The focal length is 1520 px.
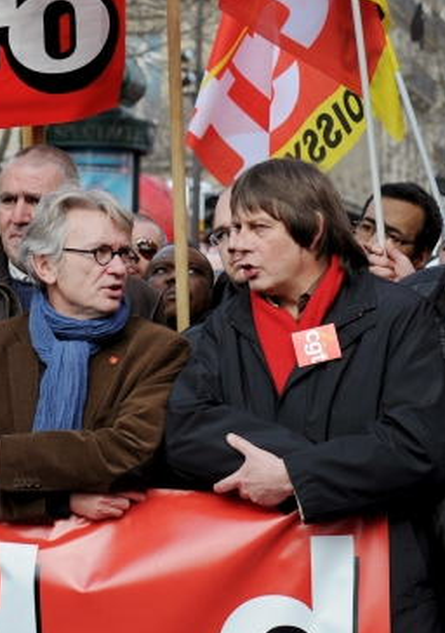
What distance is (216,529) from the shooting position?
429 cm

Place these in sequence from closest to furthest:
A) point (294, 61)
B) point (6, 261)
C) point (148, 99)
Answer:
point (6, 261) < point (294, 61) < point (148, 99)

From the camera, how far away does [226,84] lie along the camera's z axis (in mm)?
8141

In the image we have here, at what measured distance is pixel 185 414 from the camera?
13.7ft

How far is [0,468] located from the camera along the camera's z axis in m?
4.24

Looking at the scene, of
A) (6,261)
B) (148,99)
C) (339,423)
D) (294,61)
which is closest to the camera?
(339,423)

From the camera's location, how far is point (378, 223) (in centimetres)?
576

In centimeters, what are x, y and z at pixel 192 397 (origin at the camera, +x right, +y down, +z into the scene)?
(-8, 22, 420)

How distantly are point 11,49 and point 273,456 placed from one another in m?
2.96

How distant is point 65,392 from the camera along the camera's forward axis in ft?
14.2

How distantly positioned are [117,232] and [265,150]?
3.64 meters

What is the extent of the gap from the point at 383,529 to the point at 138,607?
2.38ft

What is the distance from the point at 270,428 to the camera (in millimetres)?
4097

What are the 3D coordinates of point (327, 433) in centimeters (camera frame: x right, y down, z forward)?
(28, 32, 413)

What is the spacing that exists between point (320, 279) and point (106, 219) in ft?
2.31

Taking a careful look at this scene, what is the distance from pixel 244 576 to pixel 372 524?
393mm

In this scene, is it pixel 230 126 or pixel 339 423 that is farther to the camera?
pixel 230 126

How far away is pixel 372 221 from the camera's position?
660 cm

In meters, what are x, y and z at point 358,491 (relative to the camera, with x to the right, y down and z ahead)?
(0.35, 0.45, 3.97)

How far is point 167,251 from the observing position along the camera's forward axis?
22.8 ft

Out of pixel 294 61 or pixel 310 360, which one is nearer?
pixel 310 360

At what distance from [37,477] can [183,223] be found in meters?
1.65

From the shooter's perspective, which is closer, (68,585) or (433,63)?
(68,585)
